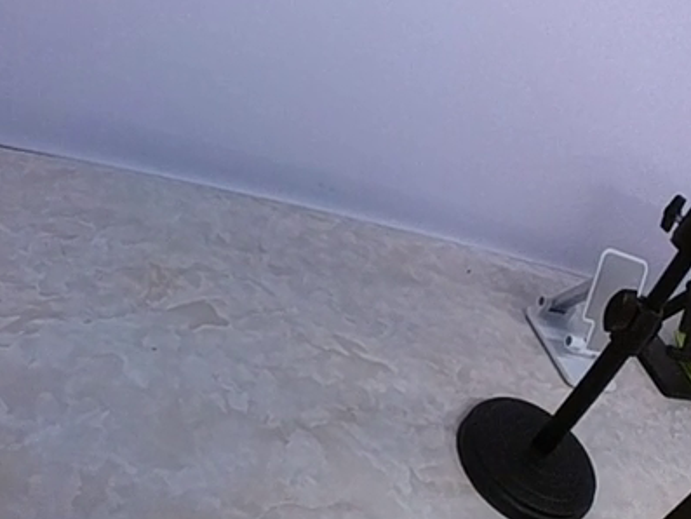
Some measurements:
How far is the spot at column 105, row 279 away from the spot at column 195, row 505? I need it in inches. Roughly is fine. 7 inches
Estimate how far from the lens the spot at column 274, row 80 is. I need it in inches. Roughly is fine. 22 inches
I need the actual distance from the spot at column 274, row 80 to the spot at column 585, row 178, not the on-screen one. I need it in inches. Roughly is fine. 15 inches
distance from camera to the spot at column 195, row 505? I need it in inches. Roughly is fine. 11 inches
